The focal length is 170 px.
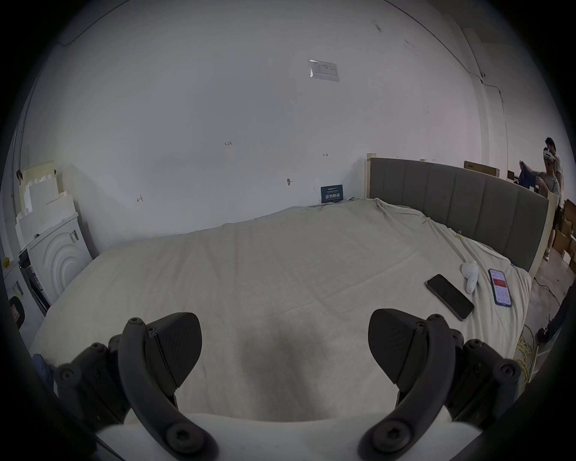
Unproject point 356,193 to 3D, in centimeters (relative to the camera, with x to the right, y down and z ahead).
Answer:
(53.1, -29.3, 123.6)

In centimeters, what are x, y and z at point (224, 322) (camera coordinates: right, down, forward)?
(-14.6, 21.0, 33.7)

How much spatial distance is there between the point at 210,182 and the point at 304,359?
98.2 centimetres

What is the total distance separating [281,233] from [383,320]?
2.223ft

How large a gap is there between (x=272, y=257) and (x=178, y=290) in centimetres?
32.9

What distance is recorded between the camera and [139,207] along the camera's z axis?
0.828 metres

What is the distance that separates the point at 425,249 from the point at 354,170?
2.778 feet

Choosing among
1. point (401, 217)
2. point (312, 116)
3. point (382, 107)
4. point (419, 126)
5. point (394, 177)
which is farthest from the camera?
point (419, 126)

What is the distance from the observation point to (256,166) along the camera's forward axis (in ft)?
3.193

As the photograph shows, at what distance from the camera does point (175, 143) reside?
30.60 inches

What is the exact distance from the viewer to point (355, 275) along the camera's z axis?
44.7 centimetres

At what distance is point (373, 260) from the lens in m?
0.493

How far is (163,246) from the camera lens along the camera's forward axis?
74.0cm

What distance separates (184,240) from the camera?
0.799 m

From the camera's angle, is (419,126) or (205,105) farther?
(419,126)

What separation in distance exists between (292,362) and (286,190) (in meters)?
0.969

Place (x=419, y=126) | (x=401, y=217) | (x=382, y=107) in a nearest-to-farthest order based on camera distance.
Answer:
(x=401, y=217), (x=382, y=107), (x=419, y=126)

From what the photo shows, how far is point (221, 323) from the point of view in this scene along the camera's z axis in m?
0.333

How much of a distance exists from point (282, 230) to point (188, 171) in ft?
2.193

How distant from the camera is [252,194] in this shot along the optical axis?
1.025 metres

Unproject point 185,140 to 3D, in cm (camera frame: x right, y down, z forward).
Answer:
(-59.8, -53.0, 78.8)

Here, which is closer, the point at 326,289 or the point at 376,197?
the point at 326,289

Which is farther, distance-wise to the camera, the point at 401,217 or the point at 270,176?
the point at 270,176
